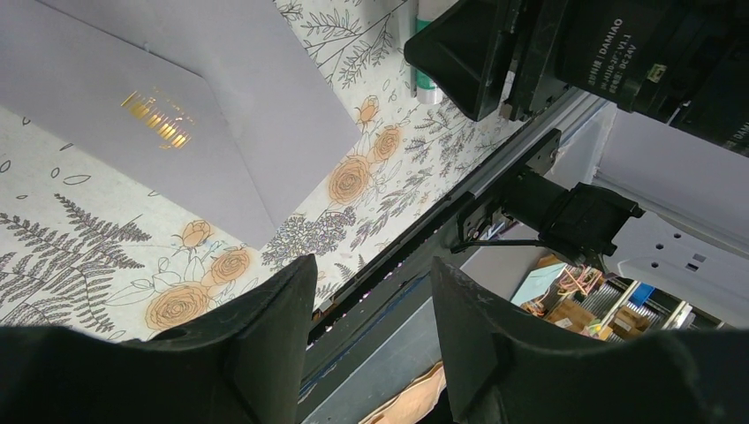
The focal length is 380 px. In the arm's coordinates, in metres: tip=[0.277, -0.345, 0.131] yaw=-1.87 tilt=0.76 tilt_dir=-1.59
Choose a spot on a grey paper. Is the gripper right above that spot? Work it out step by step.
Grey paper: at (73, 71)
Going straight down, the gripper lands at: (236, 153)
Offset right in the image ≈ -0.055 m
Offset up in the image ≈ 0.059 m
Image right, in the arm's axes = (cos(yaw), sin(yaw)) = (cos(-1.87), sin(-1.87)) = (-0.295, -0.956)
Image up, in the arm's axes = (-sin(yaw), cos(yaw)) = (0.956, -0.295)
Move = offset right · image right + offset up · image up = -0.055 · (-0.295, -0.956) + 0.059 · (0.956, -0.295) = (0.073, 0.035) m
New position = tip + move = (0.277, -0.345) + (0.073, 0.035) = (0.350, -0.310) m
Distance to move = √(0.073² + 0.035²) = 0.081 m
Lined up (within 0.02 m)? 0.081 ≥ 0.02, so no
